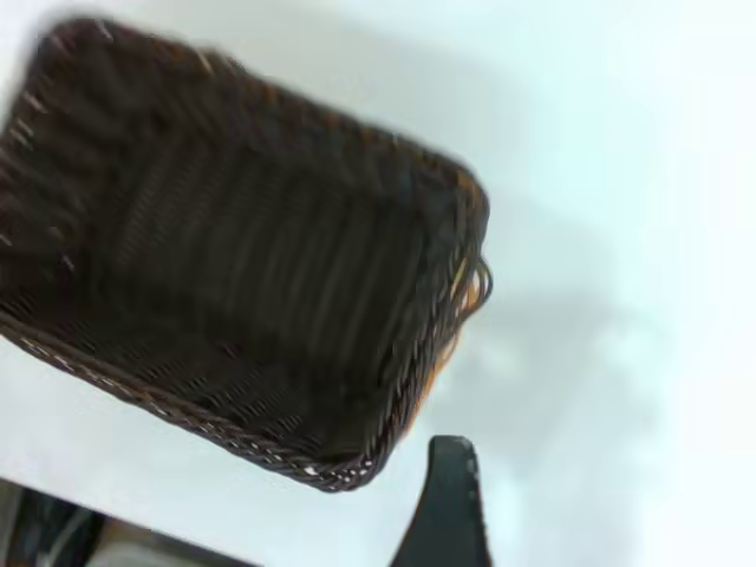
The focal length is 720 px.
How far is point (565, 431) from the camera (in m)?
0.527
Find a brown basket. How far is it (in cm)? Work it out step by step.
Pixel: (455, 307)
Edge pixels: (153, 412), (297, 94)
Size in pixels = sqrt((297 - 153)^2 + (412 - 94)^2) = 349 px
Actual size: about 20.8 cm
Distance = focal length * actual size / size in pixels = 720 * 20.8 / 349 = 42.9 cm
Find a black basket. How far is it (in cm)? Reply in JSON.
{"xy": [236, 261], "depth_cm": 53.0}
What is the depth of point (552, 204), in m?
0.524
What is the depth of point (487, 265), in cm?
53.0
